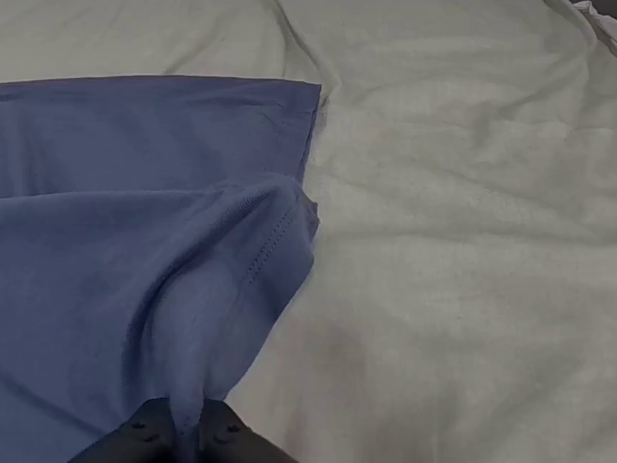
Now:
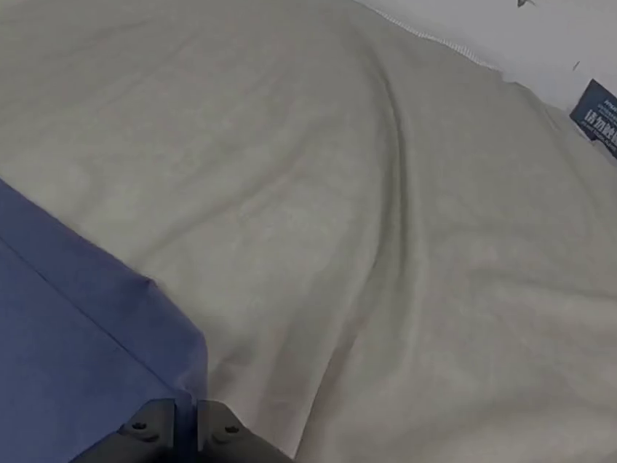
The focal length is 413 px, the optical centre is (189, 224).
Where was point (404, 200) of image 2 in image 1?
[292, 28]
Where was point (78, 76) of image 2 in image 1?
[66, 44]
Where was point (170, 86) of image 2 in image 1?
[126, 29]
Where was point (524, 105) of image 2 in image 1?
out of view
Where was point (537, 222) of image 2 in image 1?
[397, 17]
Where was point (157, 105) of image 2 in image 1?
[124, 38]
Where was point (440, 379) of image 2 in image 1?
[348, 81]
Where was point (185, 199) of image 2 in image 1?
[165, 63]
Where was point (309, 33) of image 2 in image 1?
out of view
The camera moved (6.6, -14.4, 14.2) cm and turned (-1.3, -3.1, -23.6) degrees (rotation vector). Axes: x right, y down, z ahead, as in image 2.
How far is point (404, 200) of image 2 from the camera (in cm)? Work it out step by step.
In image 1: (292, 28)
Lens distortion: too large to triangulate
Depth by eye ≈ 26.9 cm
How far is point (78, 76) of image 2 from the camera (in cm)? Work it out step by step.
In image 1: (66, 44)
Lens distortion: too large to triangulate
Depth by eye ≈ 31.0 cm
